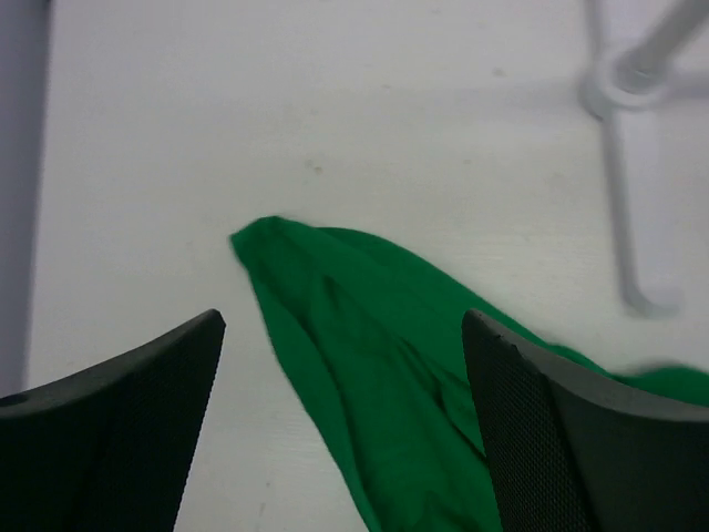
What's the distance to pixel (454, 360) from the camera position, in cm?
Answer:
34.4
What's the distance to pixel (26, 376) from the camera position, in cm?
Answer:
44.8
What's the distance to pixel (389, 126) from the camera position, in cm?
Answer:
39.5
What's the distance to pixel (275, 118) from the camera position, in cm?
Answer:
41.7
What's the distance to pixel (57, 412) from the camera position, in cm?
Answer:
6.6
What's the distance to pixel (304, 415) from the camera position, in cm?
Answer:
38.5
